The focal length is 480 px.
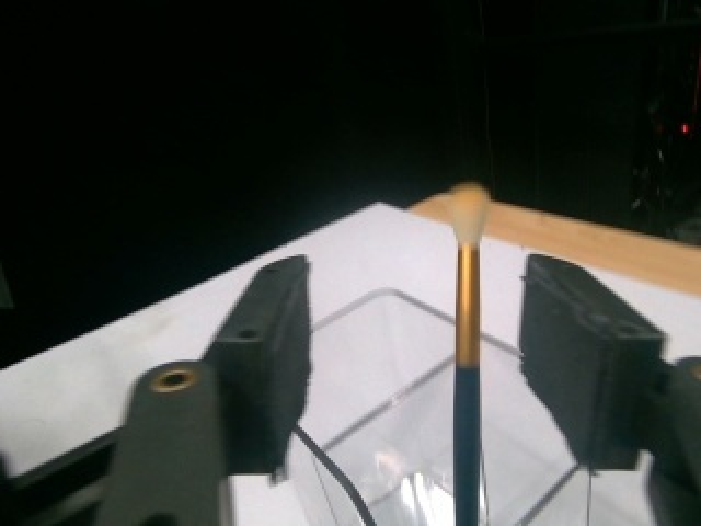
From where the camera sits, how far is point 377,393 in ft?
0.584

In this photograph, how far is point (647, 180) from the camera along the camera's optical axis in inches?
59.07

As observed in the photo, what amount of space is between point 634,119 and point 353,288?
128.9 cm

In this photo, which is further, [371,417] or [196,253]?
[196,253]

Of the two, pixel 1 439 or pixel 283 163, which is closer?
pixel 1 439

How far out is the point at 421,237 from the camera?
452 mm

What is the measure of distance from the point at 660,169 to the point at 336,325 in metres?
1.748

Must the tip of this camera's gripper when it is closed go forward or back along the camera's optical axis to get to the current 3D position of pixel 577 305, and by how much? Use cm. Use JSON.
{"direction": "back", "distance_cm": 3.7}

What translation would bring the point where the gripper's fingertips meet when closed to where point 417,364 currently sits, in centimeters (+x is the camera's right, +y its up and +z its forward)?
(1.0, -3.1, 6.4)

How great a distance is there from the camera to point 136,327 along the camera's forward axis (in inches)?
15.83

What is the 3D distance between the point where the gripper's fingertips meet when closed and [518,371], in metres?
0.048

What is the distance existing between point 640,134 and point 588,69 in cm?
29.3

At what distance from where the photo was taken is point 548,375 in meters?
0.085

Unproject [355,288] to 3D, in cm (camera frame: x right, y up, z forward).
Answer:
(0.5, -2.1, 39.1)

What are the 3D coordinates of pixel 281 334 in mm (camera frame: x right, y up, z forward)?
(-11, -11, 76)

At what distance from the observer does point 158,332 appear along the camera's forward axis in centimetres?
38.9

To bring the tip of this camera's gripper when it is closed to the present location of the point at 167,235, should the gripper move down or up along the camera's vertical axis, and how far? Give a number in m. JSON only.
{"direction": "up", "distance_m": 0.065}

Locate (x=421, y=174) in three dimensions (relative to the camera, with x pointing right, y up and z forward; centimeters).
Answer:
(21.6, 26.7, 142.7)

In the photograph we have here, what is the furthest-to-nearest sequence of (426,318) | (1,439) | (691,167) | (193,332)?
(691,167) > (193,332) > (1,439) > (426,318)

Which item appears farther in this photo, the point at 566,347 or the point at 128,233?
the point at 128,233

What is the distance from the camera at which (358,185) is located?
1317 millimetres

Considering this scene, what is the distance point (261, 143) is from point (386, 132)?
0.377 meters

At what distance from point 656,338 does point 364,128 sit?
1272mm

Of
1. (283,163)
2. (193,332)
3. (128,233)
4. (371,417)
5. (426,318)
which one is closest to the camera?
(371,417)

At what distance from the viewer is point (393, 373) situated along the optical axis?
180mm

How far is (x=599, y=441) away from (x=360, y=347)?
0.358 ft

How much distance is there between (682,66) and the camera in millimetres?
1548
